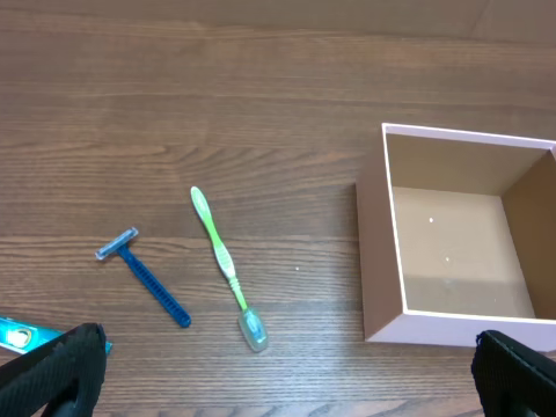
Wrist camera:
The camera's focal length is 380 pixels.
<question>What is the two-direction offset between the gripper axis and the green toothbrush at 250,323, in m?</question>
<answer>left by 0.037 m, then down by 0.169 m</answer>
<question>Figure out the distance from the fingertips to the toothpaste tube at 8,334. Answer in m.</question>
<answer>approx. 0.325 m</answer>
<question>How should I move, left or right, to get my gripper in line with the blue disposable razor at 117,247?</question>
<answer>left</answer>
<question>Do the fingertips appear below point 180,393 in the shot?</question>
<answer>nope</answer>
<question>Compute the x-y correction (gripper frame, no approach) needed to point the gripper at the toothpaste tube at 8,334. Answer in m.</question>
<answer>left by 0.235 m, then down by 0.157 m</answer>
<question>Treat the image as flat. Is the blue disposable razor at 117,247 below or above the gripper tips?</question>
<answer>above</answer>
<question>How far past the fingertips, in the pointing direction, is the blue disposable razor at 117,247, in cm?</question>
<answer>approx. 24.3 cm</answer>
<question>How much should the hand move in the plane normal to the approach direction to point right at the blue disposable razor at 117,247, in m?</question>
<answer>left by 0.171 m, then down by 0.123 m</answer>
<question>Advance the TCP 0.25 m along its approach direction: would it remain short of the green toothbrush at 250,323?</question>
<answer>nope</answer>
